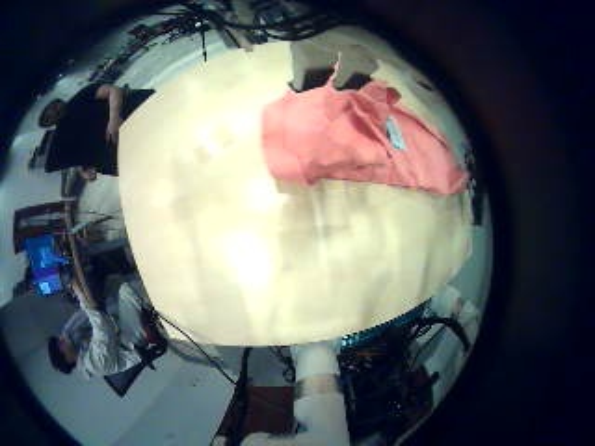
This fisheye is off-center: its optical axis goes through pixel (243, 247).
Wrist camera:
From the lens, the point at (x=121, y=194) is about 31.4 cm away.
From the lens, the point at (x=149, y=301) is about 91.8 cm away.
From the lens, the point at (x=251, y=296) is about 26.1 cm away.
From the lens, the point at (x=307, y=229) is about 20.9 cm away.
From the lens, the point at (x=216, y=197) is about 23.9 cm away.
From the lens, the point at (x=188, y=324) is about 33.3 cm away.
